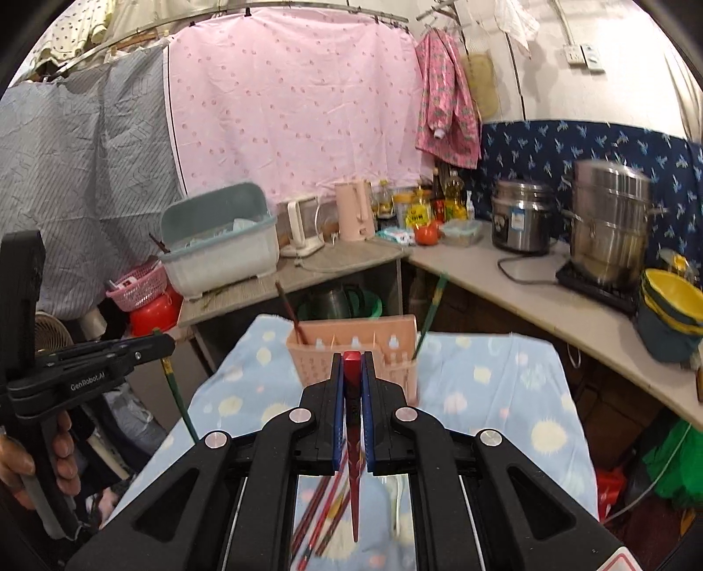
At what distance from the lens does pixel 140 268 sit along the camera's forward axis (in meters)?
0.844

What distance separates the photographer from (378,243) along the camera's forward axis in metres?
1.029

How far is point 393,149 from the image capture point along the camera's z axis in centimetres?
118.8

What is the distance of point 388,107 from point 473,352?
1182 millimetres

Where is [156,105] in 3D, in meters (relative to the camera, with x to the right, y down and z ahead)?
(-0.735, -0.708, 0.618)

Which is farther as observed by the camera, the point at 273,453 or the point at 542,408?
the point at 542,408

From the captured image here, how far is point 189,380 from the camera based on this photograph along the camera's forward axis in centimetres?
78.7

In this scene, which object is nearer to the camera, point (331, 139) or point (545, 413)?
point (545, 413)

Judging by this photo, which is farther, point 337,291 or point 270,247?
point 337,291

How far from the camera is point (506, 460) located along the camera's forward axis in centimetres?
5.1

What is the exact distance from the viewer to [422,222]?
1106 mm

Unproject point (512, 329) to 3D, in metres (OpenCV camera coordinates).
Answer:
(0.466, 0.098, 0.698)

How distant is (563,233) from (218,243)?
4.333 ft

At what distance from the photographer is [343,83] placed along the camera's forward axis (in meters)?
0.928

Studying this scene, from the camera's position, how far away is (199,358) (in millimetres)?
781

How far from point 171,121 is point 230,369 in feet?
3.015

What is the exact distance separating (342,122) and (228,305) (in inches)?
34.88
